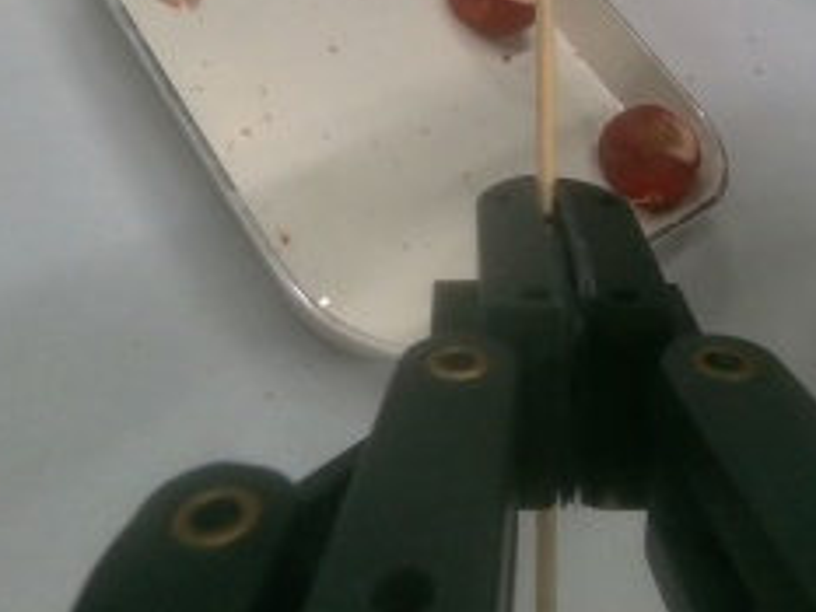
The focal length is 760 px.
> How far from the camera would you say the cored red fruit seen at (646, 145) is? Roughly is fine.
21 centimetres
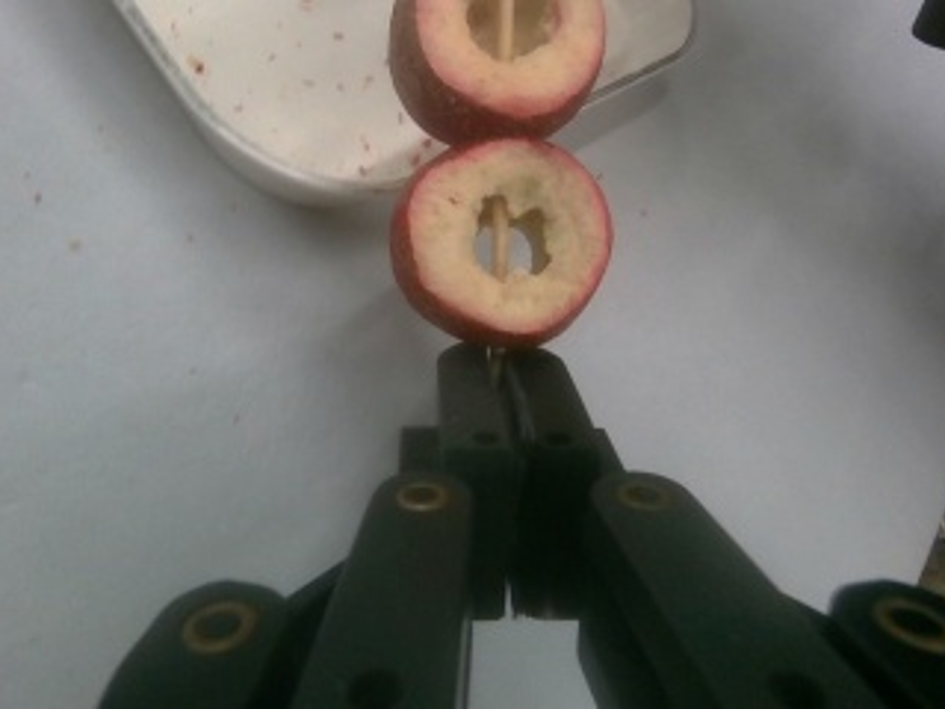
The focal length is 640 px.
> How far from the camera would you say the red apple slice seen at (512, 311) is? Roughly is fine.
9 centimetres
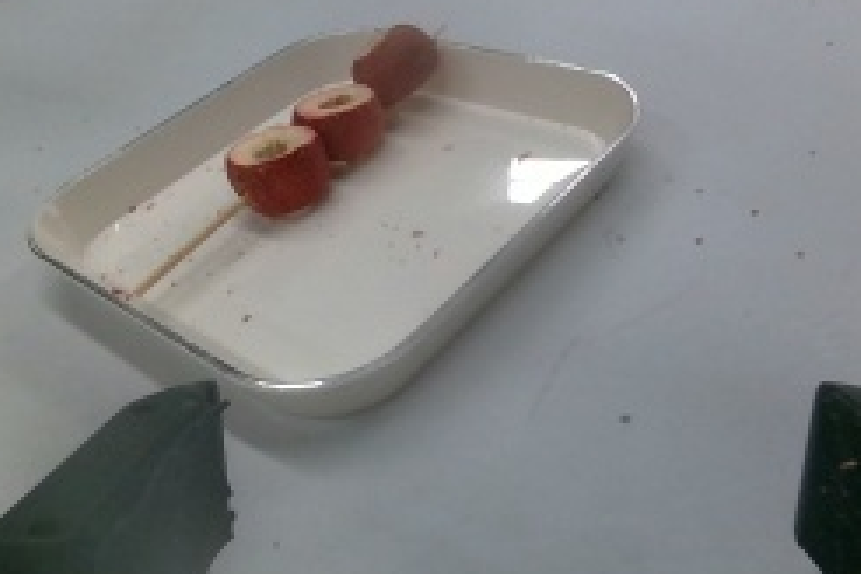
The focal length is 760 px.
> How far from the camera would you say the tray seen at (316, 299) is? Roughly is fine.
21 centimetres
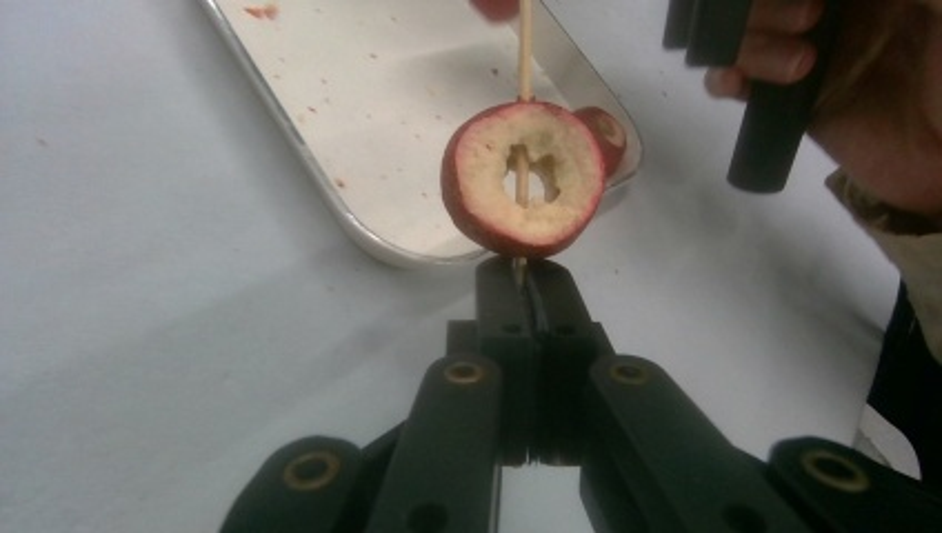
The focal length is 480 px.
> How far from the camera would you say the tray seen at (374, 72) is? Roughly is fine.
17 centimetres
